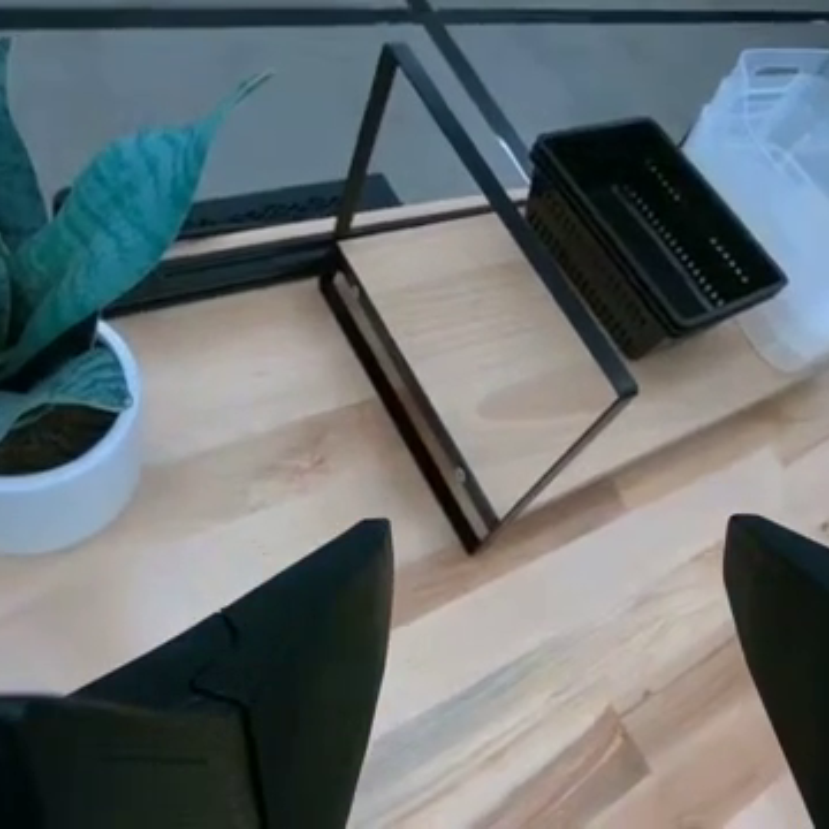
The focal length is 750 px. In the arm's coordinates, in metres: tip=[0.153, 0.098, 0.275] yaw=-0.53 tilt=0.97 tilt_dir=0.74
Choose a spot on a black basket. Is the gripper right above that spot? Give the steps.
Black basket: at (671, 268)
Where the gripper would land: (269, 779)
Error right in the picture ≈ 0.203 m
Error up in the picture ≈ 0.307 m
Picture right, in the arm's axes = (cos(yaw), sin(yaw)) = (cos(-0.53), sin(-0.53)) = (0.863, -0.506)
Picture up, in the arm's axes = (-sin(yaw), cos(yaw)) = (0.506, 0.863)
Move = error right × picture right + error up × picture up = 0.203 × (0.863, -0.506) + 0.307 × (0.506, 0.863) = (0.331, 0.162) m
New position = tip + move = (0.153, 0.098) + (0.331, 0.162) = (0.484, 0.260) m
Length of the move = √(0.331² + 0.162²) = 0.369 m
Lined up (within 0.02 m)? 0.369 ≥ 0.02, so no
